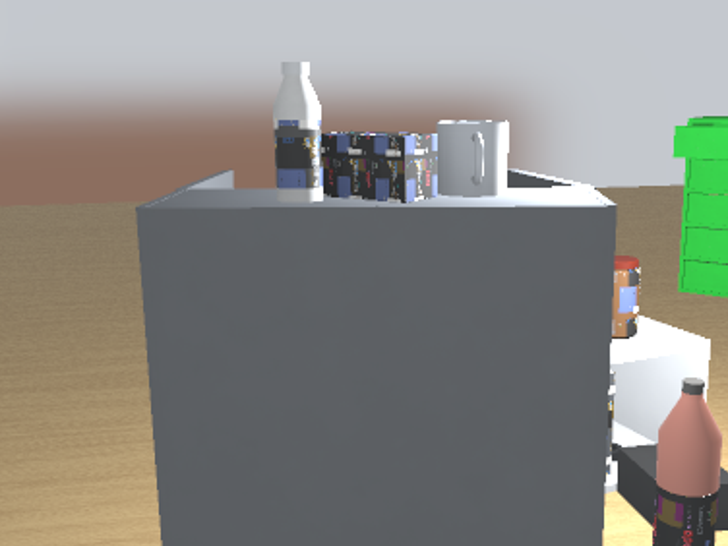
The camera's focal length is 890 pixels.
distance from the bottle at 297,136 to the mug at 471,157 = 0.198 m.
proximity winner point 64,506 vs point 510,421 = Point 510,421.
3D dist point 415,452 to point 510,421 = 0.113 m.
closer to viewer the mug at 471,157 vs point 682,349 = The mug at 471,157.
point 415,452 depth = 1.007 m.
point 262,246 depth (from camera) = 0.972 m.
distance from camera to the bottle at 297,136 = 0.983 m.
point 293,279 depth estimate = 0.977 m.
